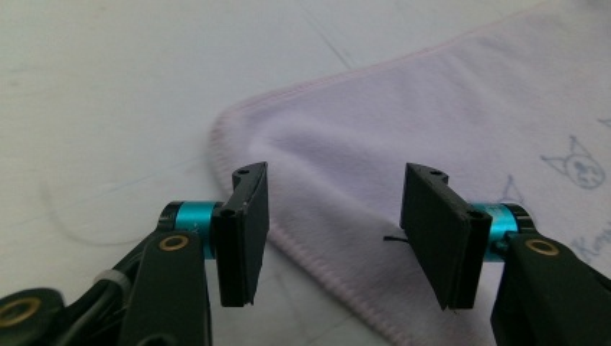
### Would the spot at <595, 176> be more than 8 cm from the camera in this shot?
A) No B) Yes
B

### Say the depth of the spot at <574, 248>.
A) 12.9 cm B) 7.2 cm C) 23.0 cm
A

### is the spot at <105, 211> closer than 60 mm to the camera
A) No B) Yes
A

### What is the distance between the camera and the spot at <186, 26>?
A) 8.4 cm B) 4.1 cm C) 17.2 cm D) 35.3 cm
C

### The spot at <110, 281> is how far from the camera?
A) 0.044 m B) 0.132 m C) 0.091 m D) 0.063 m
D

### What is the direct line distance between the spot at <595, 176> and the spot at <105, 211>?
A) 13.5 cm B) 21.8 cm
B

